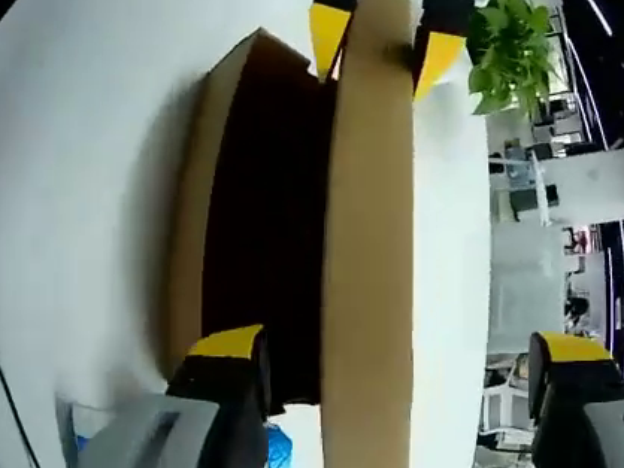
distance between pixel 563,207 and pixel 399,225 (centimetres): 511.6
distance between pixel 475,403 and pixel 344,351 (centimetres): 88.6
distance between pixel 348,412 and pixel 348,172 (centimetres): 11.1
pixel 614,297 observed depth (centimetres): 349.4
